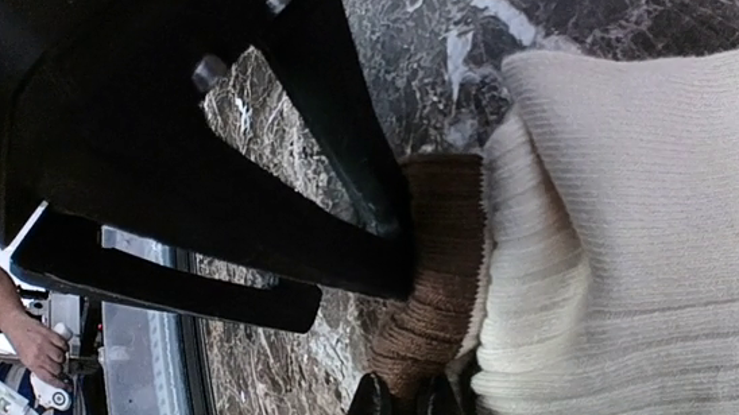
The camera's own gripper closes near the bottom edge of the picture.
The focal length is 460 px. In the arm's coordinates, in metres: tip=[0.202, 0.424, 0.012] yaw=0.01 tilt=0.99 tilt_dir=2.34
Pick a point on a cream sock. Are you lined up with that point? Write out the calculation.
Cream sock: pixel (658, 283)
Where the gripper would land if lowered vertically: (438, 385)
Error right in the picture ≈ 0.054 m
Error up in the picture ≈ 0.025 m
Picture right, in the arm's axes = (cos(yaw), sin(yaw)) = (cos(0.01), sin(0.01)) = (1.000, 0.010)
Picture up, in the arm's axes = (-sin(yaw), cos(yaw)) = (-0.010, 1.000)
Move = error right · picture right + error up · picture up = 0.054 · (1.000, 0.010) + 0.025 · (-0.010, 1.000) = (0.054, 0.026) m
Target = tip + move = (0.202, 0.424) + (0.054, 0.026) = (0.256, 0.450) m
Distance to move = √(0.054² + 0.026²) = 0.060 m
Lined up (within 0.02 m)? 0.060 ≥ 0.02, so no
